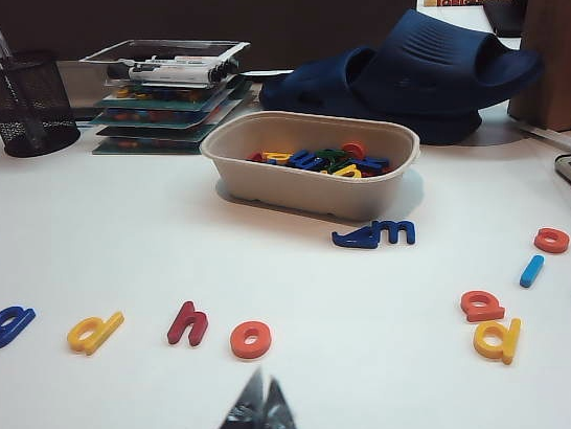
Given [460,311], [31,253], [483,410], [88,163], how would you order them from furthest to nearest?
1. [88,163]
2. [31,253]
3. [460,311]
4. [483,410]

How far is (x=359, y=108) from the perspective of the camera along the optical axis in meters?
0.512

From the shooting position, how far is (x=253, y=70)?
0.703 metres

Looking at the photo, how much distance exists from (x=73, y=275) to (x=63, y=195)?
138 millimetres

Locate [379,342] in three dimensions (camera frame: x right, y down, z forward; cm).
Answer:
(5.6, 7.7, 28.4)

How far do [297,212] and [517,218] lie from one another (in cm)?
17.9

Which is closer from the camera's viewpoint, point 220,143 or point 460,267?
point 460,267

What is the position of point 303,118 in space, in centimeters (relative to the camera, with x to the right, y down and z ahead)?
(1.8, -9.5, 46.9)

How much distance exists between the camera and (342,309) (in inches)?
12.17

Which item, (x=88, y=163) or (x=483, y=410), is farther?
(x=88, y=163)

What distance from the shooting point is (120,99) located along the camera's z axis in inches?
22.12

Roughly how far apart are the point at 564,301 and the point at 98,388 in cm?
28.6

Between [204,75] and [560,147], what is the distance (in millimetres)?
385

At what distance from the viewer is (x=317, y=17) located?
650 mm

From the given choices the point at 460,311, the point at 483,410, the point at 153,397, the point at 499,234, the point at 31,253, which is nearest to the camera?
the point at 483,410

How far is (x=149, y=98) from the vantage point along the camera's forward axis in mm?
557

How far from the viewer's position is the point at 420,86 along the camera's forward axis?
0.470 m

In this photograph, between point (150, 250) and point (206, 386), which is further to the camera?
point (150, 250)

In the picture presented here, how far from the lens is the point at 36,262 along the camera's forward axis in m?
0.383

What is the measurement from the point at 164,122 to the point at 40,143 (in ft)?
0.488

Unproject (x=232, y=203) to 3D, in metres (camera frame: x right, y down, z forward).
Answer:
(-0.048, -0.010, 0.432)

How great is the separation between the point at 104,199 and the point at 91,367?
0.208 meters

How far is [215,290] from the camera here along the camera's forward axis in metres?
0.336
